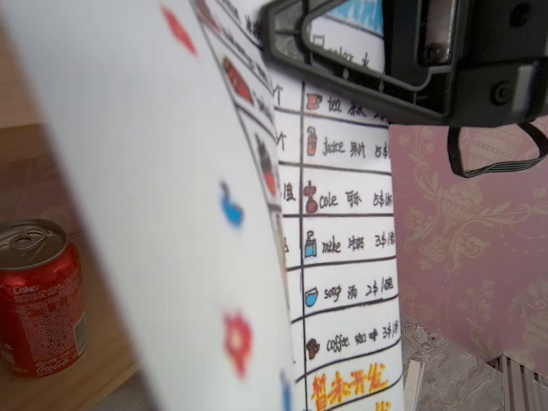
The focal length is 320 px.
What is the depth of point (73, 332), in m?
0.26
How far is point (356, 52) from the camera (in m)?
0.12
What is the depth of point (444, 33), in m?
0.12
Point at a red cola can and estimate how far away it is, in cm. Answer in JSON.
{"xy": [25, 262], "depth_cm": 21.2}
